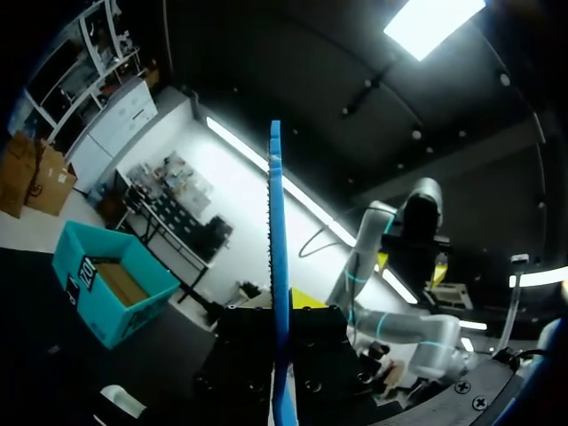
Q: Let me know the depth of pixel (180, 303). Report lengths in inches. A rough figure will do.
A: 88 inches
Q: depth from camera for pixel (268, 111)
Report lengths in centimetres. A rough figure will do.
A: 285 centimetres
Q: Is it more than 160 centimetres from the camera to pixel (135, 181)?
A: yes
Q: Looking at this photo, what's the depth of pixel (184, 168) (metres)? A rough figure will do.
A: 3.00 metres
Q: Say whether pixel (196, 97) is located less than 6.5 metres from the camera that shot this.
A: yes
